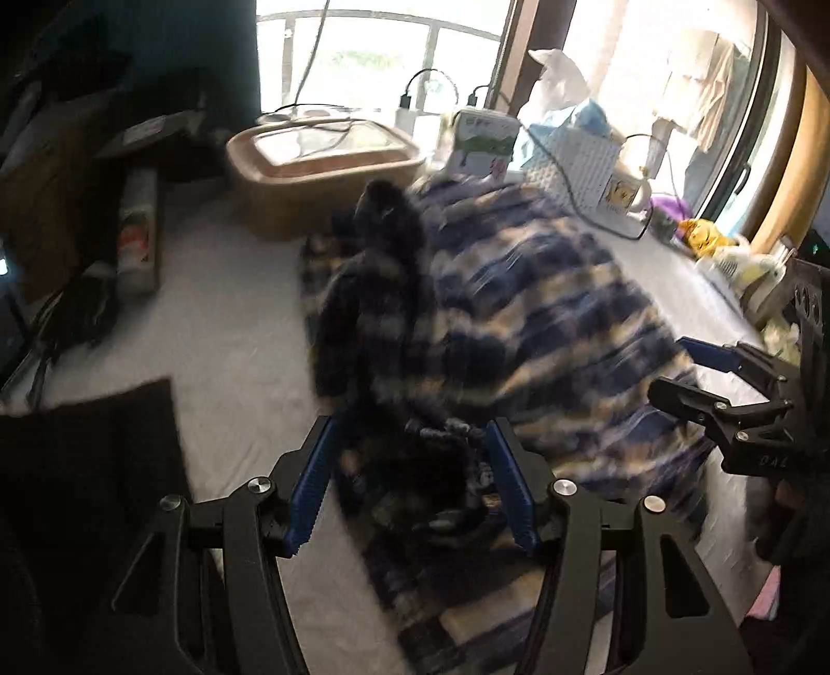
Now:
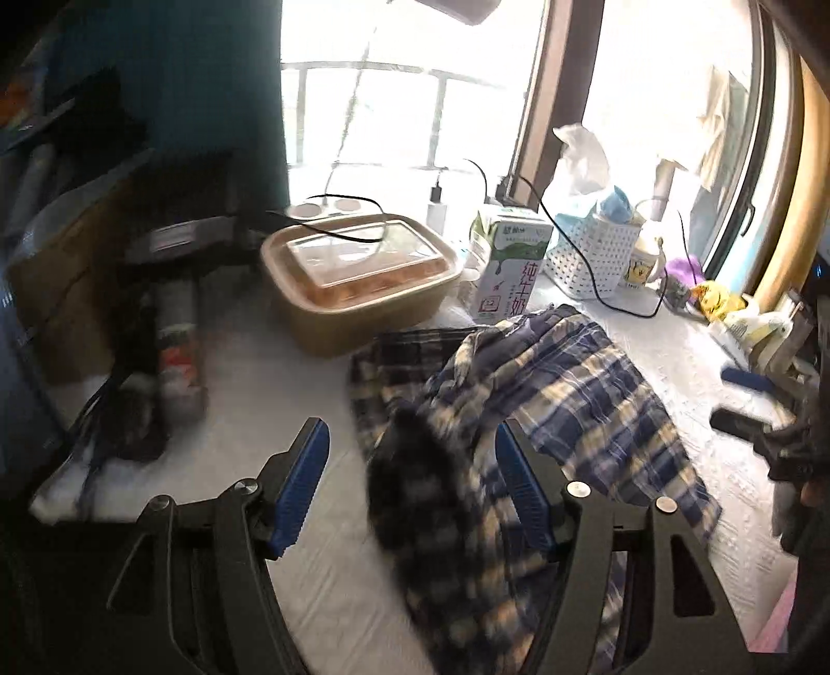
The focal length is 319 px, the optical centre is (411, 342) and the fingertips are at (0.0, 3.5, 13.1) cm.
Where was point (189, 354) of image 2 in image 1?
[145, 231]
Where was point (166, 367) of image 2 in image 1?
[123, 246]
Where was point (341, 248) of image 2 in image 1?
[303, 140]
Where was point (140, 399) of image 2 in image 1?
[100, 288]
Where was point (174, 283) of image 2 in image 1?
[138, 171]
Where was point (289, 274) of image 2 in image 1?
[249, 159]
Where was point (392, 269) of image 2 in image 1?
[351, 154]
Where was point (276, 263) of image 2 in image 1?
[239, 153]
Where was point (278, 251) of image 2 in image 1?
[243, 145]
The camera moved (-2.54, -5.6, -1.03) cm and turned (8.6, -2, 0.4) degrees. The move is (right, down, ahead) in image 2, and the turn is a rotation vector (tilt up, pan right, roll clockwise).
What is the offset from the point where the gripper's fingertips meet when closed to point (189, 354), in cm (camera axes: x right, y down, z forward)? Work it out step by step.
Match in image 1: (145, 231)
Lens distortion: too large to triangulate
Depth ≈ 17.3 cm
Right of the camera ≈ -14.7 cm
Down from the camera ≈ 0.8 cm
From the fingertips = (right, down, depth) - fingertips = (-14.7, 0.8, 17.3) - (0.0, 3.5, 13.1) = (-14.7, -2.7, 4.2) cm
Would the fingertips close on that exact spot? no
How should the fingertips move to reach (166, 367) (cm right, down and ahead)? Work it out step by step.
Match in image 1: (123, 246)
Lens distortion: too large to triangulate
Depth ≈ 16.3 cm
Right of the camera ≈ -16.0 cm
Down from the camera ≈ 1.7 cm
From the fingertips = (right, down, depth) - fingertips = (-16.0, 1.7, 16.3) - (0.0, 3.5, 13.1) = (-16.0, -1.8, 3.2) cm
Would the fingertips close on that exact spot? no
